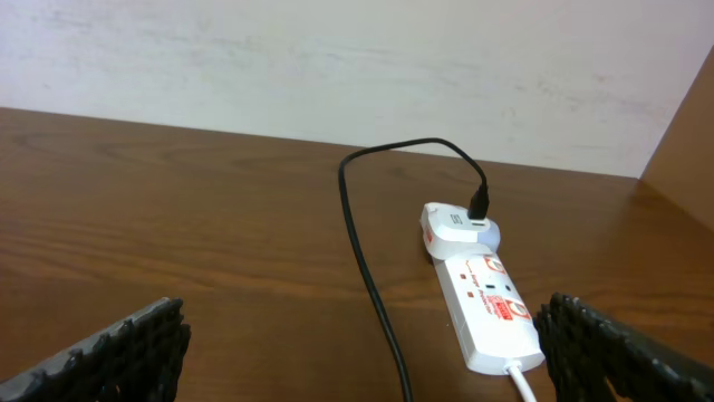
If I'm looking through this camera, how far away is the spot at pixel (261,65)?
55.0 cm
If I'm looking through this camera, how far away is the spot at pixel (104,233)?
36.2 cm
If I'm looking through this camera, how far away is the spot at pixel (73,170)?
46.2 cm
